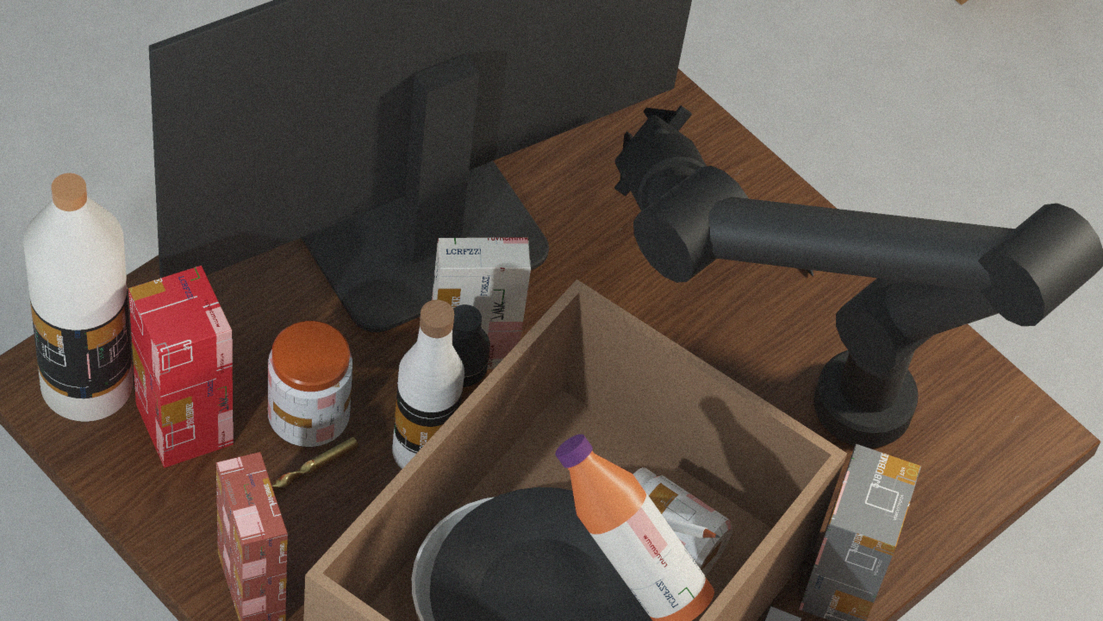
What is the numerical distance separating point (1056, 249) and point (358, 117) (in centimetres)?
65.3

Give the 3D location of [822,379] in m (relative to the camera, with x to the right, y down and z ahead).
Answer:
(0.264, 0.067, 2.610)

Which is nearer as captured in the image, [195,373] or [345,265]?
[195,373]

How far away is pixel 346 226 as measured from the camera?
2.691m

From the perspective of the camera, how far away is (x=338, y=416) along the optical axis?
2.523 meters

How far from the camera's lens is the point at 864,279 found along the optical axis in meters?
2.726

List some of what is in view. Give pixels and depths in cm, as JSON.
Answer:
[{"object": "monitor", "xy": [382, 128], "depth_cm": 250.6}, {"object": "bottle", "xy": [634, 536], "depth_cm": 230.4}]

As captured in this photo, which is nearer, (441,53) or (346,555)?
(346,555)

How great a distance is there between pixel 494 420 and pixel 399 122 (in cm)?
29.5

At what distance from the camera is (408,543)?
8.050 feet

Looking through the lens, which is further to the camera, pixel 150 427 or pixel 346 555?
pixel 150 427

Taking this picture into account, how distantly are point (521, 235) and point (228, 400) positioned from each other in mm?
386

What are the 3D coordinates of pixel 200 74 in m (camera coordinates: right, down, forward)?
(-0.302, -0.202, 2.298)

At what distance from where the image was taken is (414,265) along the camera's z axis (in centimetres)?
267.2

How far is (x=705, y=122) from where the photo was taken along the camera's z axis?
2.823m

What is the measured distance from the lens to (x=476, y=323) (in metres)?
2.477

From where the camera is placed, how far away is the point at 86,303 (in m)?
2.387

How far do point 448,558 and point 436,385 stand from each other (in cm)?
15.6
